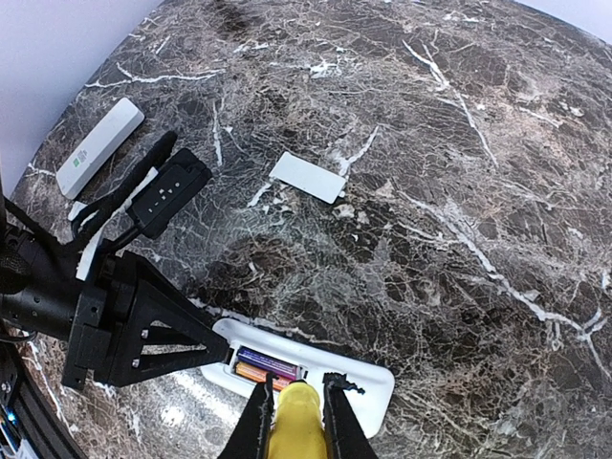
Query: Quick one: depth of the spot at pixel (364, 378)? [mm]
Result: About 186 millimeters from the camera.
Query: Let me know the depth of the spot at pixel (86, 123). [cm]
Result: 38.4 centimeters, roughly.
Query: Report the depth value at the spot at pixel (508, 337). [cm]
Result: Around 18.6 centimeters.
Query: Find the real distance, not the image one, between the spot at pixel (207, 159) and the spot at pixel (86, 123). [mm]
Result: approx 248 millimeters
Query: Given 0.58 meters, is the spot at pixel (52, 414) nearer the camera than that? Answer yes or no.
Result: yes
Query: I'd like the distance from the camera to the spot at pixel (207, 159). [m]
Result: Maybe 0.297 meters.
